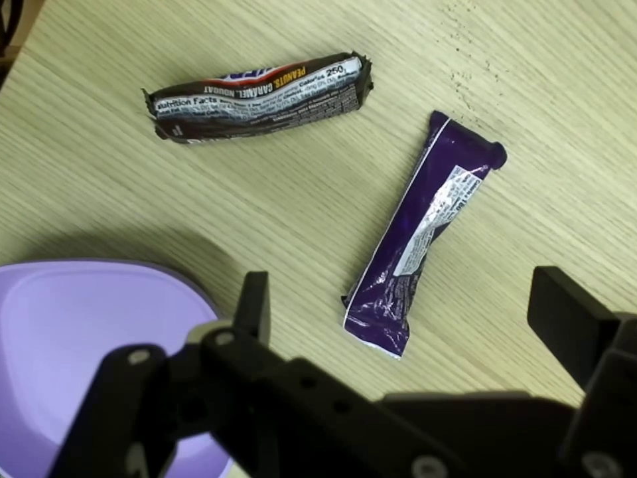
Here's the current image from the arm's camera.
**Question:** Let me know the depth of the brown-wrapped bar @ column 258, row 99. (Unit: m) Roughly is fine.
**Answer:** approximately 0.26 m

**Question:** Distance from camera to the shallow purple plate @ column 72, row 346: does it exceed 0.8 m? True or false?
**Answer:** false

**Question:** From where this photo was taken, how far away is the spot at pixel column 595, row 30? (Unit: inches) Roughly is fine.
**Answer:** approximately 10 in

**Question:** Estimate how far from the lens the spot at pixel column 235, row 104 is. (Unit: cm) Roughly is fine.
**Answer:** approximately 26 cm

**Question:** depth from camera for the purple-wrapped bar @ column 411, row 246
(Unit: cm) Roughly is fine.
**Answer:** approximately 28 cm

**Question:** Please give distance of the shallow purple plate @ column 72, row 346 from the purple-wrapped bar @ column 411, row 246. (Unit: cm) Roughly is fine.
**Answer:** approximately 24 cm

